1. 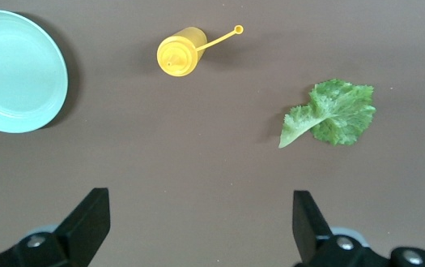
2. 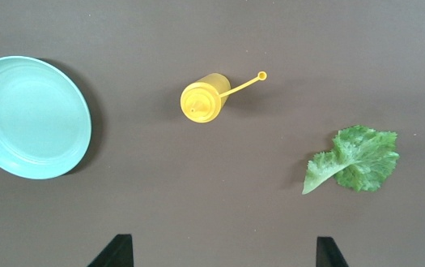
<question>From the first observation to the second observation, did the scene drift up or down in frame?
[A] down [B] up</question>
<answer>A</answer>
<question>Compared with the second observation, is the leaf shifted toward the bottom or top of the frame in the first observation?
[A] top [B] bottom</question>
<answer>A</answer>
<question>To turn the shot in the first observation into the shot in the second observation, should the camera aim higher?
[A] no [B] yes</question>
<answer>B</answer>
